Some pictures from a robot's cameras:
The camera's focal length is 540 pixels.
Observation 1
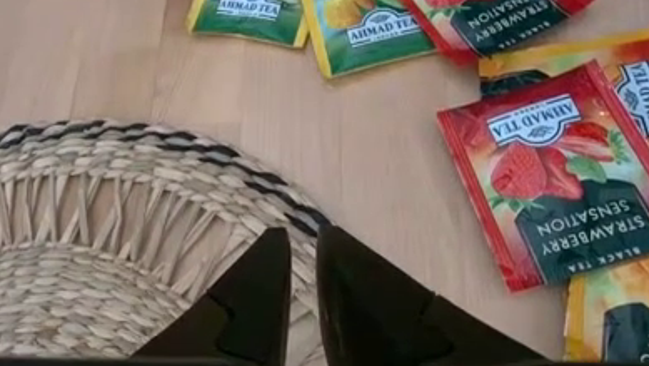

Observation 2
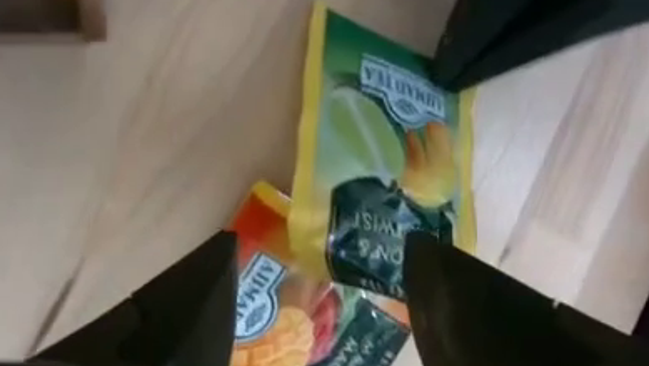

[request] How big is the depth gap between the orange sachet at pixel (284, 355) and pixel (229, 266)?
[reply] 63 mm.
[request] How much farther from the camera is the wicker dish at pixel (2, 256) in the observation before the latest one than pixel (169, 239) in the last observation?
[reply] 97 mm.
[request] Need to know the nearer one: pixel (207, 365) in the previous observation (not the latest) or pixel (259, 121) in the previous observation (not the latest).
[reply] Pixel (207, 365) in the previous observation (not the latest).
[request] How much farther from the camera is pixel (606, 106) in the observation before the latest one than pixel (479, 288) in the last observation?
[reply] 137 mm.
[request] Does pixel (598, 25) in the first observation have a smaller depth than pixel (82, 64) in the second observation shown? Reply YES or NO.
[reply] NO.
